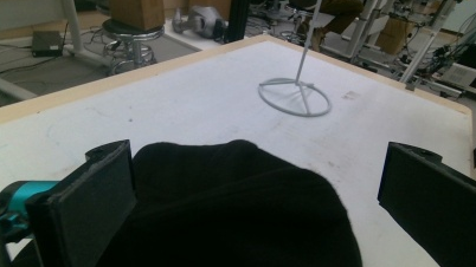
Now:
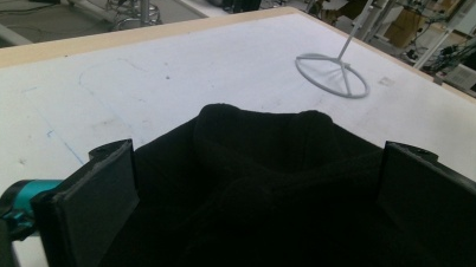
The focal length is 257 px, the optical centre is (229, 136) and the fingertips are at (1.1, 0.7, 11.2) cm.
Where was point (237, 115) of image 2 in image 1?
[172, 150]
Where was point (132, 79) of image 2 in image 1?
[96, 126]
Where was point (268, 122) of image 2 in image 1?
[199, 154]
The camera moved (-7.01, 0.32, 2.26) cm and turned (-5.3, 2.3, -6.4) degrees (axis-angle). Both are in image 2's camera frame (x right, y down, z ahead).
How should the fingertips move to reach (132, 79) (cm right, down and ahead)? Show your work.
Same point in image 1: (96, 126)
Lens distortion: small
Corrected for the turn = (96, 126) rotated by (5.3, -2.3, 6.4) degrees = (84, 86)
Disparity in x = 84 − 132 = -48 px
Pixels from centre = 84 − 229 = -145 px
Depth = (focal length × move right − pixels from centre × move ahead) ÷ disparity = (257 × (-7.01) − (-145) × 2.26) ÷ (-48) = (-1801.57 − (-327.7)) ÷ (-48) = -1473.87 ÷ (-48) = 30.7 cm
Right of the camera ≈ -11.7 cm
Down from the camera ≈ -6.8 cm
Offset = (right, down, depth) − fingertips = (-11.7, -6.8, 30.7) − (1.1, 0.7, 11.2) = (-12.8, -7.5, 19.5) cm
Between the fingers? no
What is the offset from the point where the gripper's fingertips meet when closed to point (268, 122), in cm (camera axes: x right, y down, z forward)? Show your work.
Same point in image 1: (199, 154)
Lens distortion: small
Corrected for the turn = (199, 154) rotated by (5.3, -2.3, 6.4) degrees = (188, 126)
Disparity in x = 188 − 268 = -80 px
Pixels from centre = 188 − 229 = -41 px
Depth = (focal length × move right − pixels from centre × move ahead) ÷ disparity = (257 × (-7.01) − (-41) × 2.26) ÷ (-80) = (-1801.57 − (-92.66)) ÷ (-80) = -1708.91 ÷ (-80) = 21.4 cm
Right of the camera = (x − centre x) × depth ÷ focal length = (268 − 229) × 21.4 ÷ 257 = 3.2 cm
Down from the camera = (y − centre y) × depth ÷ focal length = (122 − 136) × 21.4 ÷ 257 = -1.2 cm
Offset = (right, down, depth) − fingertips = (3.2, -1.2, 21.4) − (1.1, 0.7, 11.2) = (2.1, -1.9, 10.2) cm
Between the fingers? no
